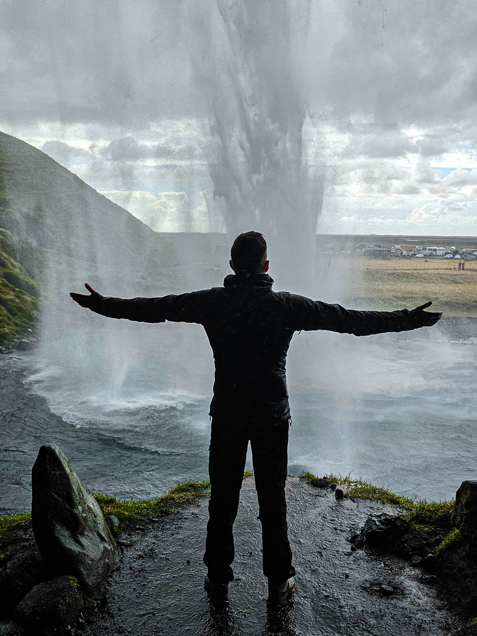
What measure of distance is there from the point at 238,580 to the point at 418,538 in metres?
2.23

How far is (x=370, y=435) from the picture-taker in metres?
14.1

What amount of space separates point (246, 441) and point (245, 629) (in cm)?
159

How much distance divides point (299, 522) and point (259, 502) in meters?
2.14

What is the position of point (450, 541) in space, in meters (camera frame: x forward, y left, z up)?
(5.22, -2.26, -2.38)

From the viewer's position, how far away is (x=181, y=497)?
23.5ft

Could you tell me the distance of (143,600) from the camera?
4.72 m

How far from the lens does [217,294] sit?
436cm

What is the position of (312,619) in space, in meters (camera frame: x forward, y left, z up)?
(4.41, -0.67, -2.71)

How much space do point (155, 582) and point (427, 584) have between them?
2.76m

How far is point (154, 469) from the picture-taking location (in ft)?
37.8

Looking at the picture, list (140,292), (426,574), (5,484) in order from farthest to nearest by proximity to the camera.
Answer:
(140,292) > (5,484) > (426,574)

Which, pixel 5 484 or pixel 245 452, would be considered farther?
pixel 5 484

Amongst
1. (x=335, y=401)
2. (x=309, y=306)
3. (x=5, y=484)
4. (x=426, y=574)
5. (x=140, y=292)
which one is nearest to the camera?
(x=309, y=306)

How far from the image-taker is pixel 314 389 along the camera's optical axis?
18.6 metres

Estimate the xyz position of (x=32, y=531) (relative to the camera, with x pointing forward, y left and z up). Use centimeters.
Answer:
(574, 241, -249)

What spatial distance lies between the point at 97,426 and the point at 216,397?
11.0 m

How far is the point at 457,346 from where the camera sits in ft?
97.1

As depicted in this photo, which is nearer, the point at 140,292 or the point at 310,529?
the point at 310,529

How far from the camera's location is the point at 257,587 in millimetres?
4898

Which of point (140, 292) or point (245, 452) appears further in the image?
point (140, 292)

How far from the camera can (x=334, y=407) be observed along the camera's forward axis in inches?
643

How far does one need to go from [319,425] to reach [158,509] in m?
8.77
